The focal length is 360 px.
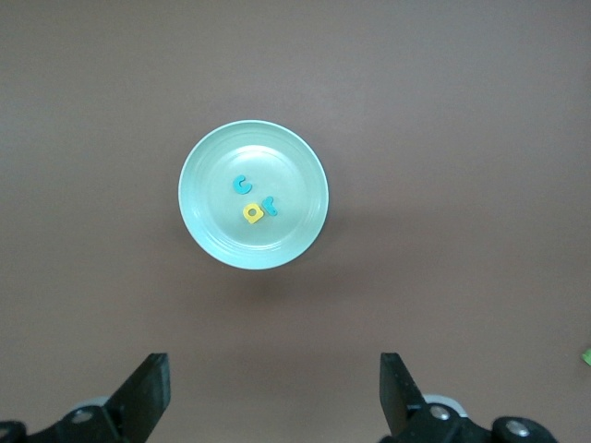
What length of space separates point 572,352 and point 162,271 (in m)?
0.621

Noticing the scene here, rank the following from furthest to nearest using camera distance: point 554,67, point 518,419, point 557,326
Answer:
point 557,326
point 554,67
point 518,419

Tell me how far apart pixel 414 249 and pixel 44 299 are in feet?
1.787

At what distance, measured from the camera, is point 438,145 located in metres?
0.478

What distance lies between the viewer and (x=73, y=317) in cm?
53.0

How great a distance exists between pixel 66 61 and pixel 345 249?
44.7 centimetres

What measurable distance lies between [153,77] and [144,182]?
139mm

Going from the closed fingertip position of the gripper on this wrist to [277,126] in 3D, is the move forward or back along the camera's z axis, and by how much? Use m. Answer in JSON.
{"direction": "forward", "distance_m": 0.282}

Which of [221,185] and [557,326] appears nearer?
[221,185]

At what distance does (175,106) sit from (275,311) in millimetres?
316

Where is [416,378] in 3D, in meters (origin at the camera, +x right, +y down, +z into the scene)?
(0.181, 0.234, 0.542)

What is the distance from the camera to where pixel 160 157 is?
0.485m

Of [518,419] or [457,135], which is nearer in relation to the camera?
[518,419]

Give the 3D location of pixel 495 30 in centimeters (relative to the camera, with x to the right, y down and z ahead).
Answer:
(25.0, -24.7, 45.0)

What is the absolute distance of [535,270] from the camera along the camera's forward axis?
509mm

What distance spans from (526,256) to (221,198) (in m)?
0.438

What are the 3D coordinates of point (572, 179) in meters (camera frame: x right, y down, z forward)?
(0.375, -0.063, 0.484)

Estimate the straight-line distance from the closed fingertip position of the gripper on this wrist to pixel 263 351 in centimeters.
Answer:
39.5

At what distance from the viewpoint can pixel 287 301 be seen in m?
0.521

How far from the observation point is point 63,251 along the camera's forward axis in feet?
1.677

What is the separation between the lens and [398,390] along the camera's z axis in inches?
4.76

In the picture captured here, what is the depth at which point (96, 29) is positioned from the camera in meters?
0.455

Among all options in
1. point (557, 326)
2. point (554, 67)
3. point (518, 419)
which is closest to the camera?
point (518, 419)

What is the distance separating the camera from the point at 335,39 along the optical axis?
0.454m

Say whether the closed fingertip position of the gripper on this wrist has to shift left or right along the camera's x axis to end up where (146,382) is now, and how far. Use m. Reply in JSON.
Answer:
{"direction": "left", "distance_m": 0.044}

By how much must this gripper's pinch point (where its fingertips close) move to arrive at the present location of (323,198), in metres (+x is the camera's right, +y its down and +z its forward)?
(0.043, -0.097, 0.306)

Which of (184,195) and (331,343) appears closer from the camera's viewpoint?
(184,195)
